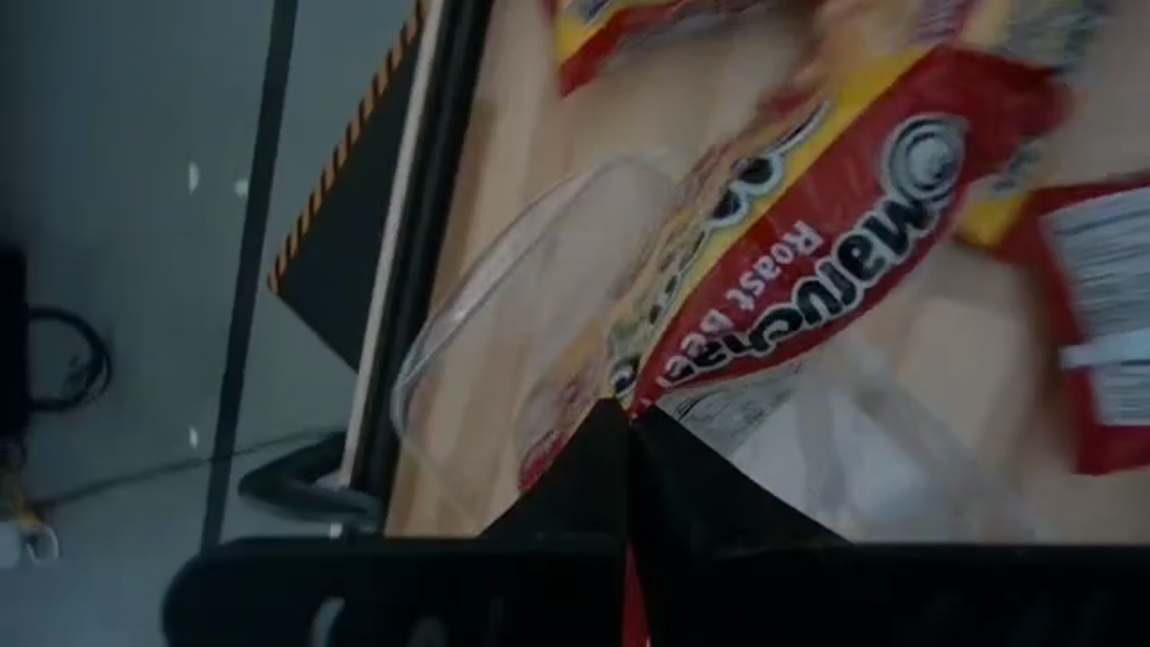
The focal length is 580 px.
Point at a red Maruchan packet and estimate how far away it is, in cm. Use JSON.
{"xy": [1080, 239], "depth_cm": 23.3}
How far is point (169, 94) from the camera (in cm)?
145.6
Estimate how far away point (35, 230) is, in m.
1.663
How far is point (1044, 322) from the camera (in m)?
0.254
